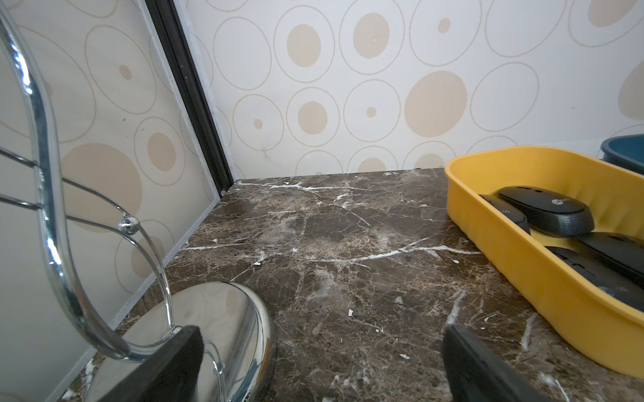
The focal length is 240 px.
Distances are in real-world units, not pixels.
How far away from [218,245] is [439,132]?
0.423 meters

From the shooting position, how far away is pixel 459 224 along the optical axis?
0.295 meters

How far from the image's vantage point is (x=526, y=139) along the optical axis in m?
0.443

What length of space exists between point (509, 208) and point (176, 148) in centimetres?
49.6

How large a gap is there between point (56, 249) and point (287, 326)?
174 mm

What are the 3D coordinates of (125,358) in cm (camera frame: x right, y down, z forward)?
(-11.4, 8.5, 13.8)

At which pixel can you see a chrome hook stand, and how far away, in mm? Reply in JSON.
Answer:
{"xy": [233, 323], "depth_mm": 218}

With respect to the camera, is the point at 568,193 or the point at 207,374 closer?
the point at 207,374

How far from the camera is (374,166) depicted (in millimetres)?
500

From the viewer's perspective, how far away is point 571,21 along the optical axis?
357 millimetres

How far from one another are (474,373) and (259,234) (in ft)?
1.005

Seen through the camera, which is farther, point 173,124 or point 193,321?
point 173,124

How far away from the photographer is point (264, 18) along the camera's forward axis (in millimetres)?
398

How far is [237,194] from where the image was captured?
0.455 m

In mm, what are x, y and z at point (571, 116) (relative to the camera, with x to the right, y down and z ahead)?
(429, -136, 417)

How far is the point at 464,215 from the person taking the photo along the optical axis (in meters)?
0.278

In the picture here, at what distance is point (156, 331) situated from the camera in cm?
21.4

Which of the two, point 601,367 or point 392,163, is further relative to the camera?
point 392,163
